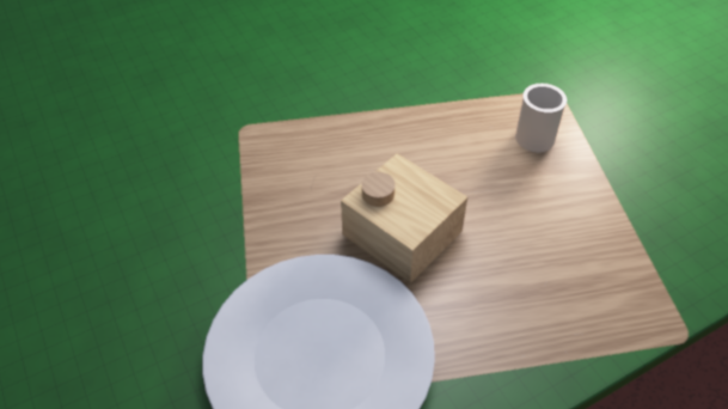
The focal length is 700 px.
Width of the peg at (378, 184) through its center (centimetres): 4.0
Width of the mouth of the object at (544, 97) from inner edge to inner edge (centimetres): 4.9
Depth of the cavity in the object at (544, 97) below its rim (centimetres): 7.4
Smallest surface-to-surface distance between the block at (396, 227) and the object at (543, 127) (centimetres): 17.7
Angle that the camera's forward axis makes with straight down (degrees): 40
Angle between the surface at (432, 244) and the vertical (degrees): 0
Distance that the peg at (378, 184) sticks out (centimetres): 1.8
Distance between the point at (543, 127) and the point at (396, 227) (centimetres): 27.8
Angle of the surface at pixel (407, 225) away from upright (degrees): 90
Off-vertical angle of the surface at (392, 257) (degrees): 0
